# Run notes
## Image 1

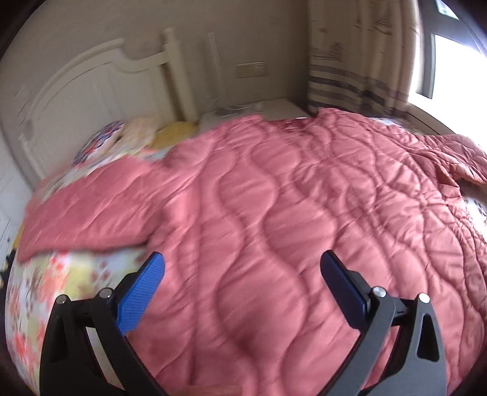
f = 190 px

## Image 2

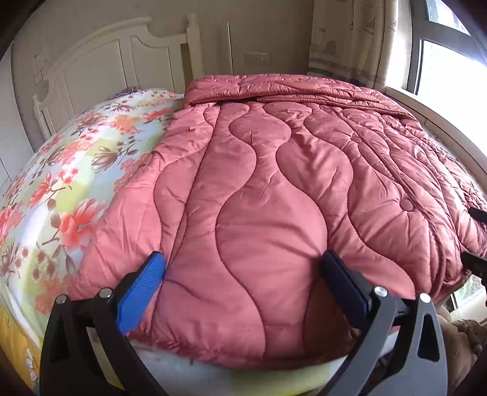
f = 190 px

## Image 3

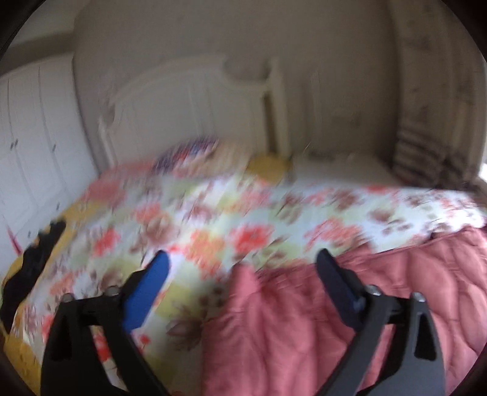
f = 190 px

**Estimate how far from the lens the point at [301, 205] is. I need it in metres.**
0.365

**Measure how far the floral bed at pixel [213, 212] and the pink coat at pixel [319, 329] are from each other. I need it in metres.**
0.268

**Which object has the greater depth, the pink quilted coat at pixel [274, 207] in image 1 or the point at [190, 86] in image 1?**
point at [190, 86] in image 1

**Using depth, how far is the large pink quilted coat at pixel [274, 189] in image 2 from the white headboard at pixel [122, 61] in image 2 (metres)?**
1.308

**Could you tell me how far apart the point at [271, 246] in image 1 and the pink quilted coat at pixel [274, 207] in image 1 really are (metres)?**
0.048

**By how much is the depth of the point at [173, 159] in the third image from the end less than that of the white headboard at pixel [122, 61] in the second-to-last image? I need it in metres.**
0.445

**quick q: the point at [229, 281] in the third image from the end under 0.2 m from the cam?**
yes

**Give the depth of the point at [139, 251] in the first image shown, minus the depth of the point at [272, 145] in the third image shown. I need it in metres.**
-0.813

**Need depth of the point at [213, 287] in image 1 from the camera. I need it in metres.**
0.152

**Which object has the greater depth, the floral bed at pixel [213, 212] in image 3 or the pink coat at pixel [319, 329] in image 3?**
floral bed

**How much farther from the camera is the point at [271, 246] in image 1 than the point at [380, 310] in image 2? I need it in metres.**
0.121

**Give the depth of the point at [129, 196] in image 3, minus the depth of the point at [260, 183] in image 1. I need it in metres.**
0.168

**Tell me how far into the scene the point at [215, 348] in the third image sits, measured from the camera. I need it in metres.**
0.111

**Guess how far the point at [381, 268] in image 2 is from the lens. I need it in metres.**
0.083

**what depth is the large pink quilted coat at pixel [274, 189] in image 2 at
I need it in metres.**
0.134

